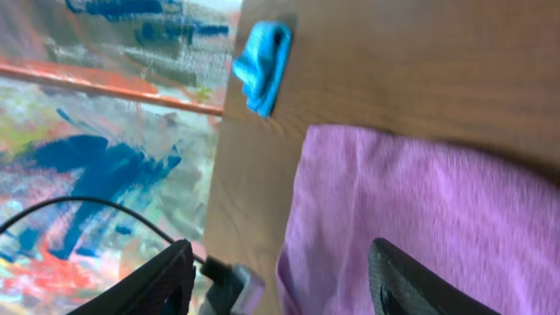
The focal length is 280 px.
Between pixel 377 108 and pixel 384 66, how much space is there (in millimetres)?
39

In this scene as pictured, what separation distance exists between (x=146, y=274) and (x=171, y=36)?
1.14 metres

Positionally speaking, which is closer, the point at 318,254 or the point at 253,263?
the point at 318,254

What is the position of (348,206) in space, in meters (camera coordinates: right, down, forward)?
(0.071, 0.049, 0.282)

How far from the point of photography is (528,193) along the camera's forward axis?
0.15 m

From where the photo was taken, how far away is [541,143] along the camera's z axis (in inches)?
5.71

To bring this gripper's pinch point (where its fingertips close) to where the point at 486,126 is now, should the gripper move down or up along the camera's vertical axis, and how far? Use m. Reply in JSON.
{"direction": "up", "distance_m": 0.053}

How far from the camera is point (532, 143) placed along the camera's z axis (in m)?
0.15

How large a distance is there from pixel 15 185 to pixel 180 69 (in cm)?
71.6

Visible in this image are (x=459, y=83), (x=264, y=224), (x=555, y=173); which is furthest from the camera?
(x=264, y=224)

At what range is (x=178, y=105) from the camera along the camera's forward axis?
111.1 cm

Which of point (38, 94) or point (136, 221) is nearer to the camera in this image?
point (38, 94)

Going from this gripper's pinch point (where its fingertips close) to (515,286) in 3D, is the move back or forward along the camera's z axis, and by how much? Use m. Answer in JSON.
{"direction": "forward", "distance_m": 0.053}

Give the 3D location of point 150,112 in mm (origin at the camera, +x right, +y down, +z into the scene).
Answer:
(-488, -168, 1085)

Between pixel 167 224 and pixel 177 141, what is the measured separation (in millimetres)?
359

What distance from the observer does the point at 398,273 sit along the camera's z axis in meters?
0.07

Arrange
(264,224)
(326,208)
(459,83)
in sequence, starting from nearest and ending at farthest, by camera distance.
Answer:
(459,83), (326,208), (264,224)

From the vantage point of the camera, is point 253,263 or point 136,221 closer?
point 253,263

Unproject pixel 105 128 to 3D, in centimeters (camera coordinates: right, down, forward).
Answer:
(-63.9, -10.4, 104.8)

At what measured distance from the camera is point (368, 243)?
0.25m

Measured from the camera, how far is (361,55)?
0.29 meters

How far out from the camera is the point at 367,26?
286mm

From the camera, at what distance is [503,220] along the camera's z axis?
0.510 feet

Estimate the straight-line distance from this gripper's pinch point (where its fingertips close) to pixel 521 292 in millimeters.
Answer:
141

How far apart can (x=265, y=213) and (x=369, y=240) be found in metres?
0.25

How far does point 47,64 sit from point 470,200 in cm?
124.7

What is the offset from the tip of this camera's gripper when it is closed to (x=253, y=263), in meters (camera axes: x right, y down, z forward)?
(-0.043, 0.158, 0.412)
